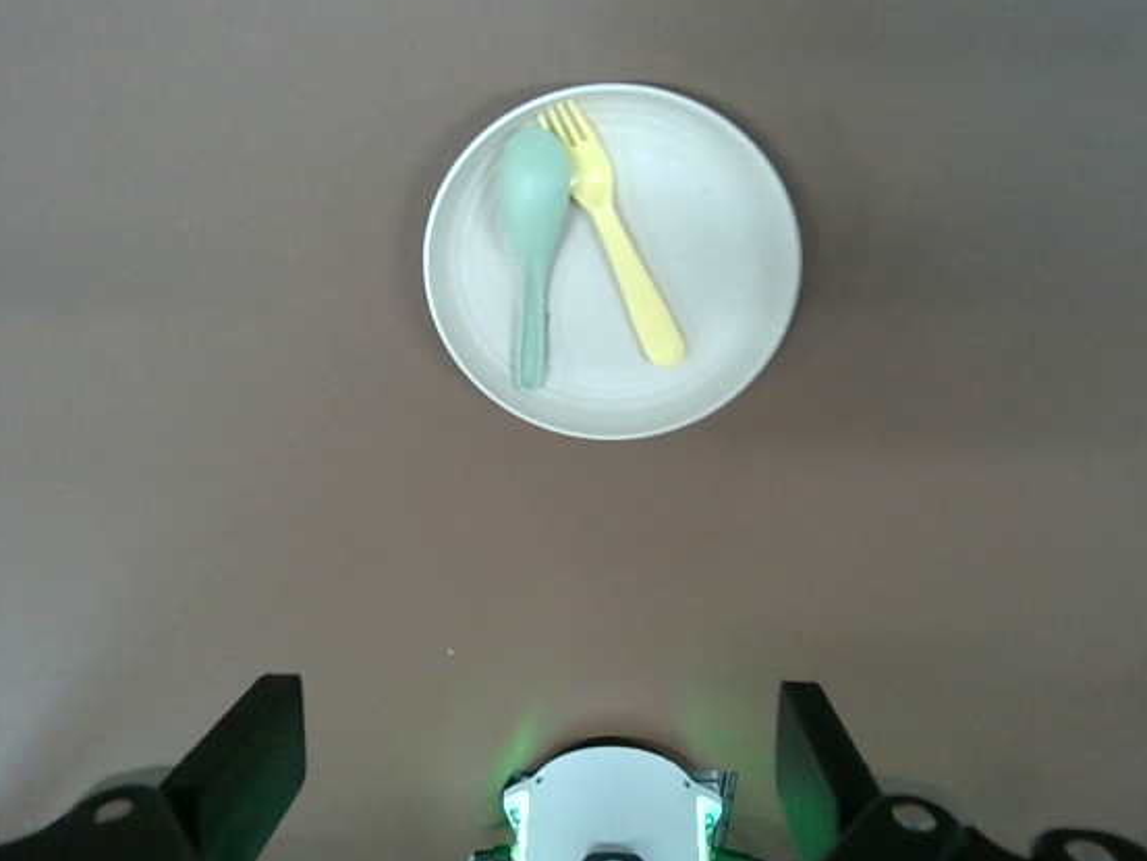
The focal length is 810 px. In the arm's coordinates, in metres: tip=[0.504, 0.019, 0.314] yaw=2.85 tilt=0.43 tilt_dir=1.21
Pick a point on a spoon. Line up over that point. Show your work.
Spoon: pixel (534, 164)
Where the gripper would land: (588, 253)
Gap right in the image ~ -0.025 m
Gap up in the image ~ 0.052 m
Image right, in the arm's axes = (cos(yaw), sin(yaw)) = (cos(2.85), sin(2.85)) = (-0.958, 0.287)
Image up, in the arm's axes = (-sin(yaw), cos(yaw)) = (-0.287, -0.958)
Move = gap right * image right + gap up * image up = -0.025 * (-0.958, 0.287) + 0.052 * (-0.287, -0.958) = (0.009, -0.057) m
Target = tip + move = (0.504, 0.019) + (0.009, -0.057) = (0.513, -0.038) m
Distance to move = sqrt(0.009**2 + (-0.057)**2) = 0.058 m
Lined up before moving (within 0.02 m)? 0.058 >= 0.02, so no
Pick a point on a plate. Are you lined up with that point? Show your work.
Plate: pixel (704, 202)
Where the gripper would land: (588, 253)
Gap right in the image ~ 0.062 m
Gap up in the image ~ 0.027 m
Image right, in the arm's axes = (cos(yaw), sin(yaw)) = (cos(2.85), sin(2.85)) = (-0.958, 0.287)
Image up, in the arm's axes = (-sin(yaw), cos(yaw)) = (-0.287, -0.958)
Move = gap right * image right + gap up * image up = 0.062 * (-0.958, 0.287) + 0.027 * (-0.287, -0.958) = (-0.067, -0.008) m
Target = tip + move = (0.504, 0.019) + (-0.067, -0.008) = (0.437, 0.011) m
Distance to move = sqrt((-0.067)**2 + (-0.008)**2) = 0.067 m
Lined up (within 0.02 m)? 0.067 >= 0.02, so no
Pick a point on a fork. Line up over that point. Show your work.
Fork: pixel (594, 177)
Where the gripper would land: (588, 253)
Gap right in the image ~ 0.004 m
Gap up in the image ~ 0.042 m
Image right, in the arm's axes = (cos(yaw), sin(yaw)) = (cos(2.85), sin(2.85)) = (-0.958, 0.287)
Image up, in the arm's axes = (-sin(yaw), cos(yaw)) = (-0.287, -0.958)
Move = gap right * image right + gap up * image up = 0.004 * (-0.958, 0.287) + 0.042 * (-0.287, -0.958) = (-0.016, -0.039) m
Target = tip + move = (0.504, 0.019) + (-0.016, -0.039) = (0.488, -0.020) m
Distance to move = sqrt((-0.016)**2 + (-0.039)**2) = 0.042 m
Lined up before moving (within 0.02 m)? 0.042 >= 0.02, so no
